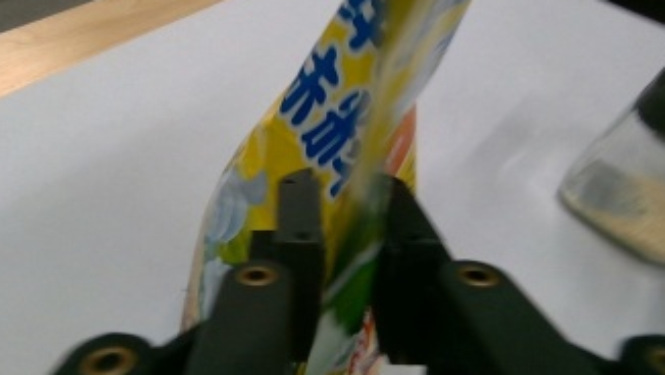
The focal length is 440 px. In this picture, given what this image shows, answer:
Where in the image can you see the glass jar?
(645,180)

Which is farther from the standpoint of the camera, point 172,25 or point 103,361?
point 172,25

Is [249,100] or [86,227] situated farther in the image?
[249,100]

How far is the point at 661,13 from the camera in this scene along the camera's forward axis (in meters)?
0.559

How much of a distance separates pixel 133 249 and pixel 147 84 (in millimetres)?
119

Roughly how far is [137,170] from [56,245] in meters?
0.055

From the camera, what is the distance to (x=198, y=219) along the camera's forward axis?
214 mm

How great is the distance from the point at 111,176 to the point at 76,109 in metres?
0.056

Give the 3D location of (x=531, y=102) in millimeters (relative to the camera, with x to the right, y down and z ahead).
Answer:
(146, -62, 343)

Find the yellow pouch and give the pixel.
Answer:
(341,162)

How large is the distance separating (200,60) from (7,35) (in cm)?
14.2

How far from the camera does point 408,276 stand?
8.1 cm

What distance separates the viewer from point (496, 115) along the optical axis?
0.325m

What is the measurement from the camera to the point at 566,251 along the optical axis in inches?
10.04

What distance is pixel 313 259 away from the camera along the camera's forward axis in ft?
0.256

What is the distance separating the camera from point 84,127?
9.23 inches

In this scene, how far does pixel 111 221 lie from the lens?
201mm

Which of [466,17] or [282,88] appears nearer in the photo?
[282,88]

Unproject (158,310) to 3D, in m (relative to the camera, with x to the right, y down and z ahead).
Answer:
(-0.074, 0.052, 0.180)
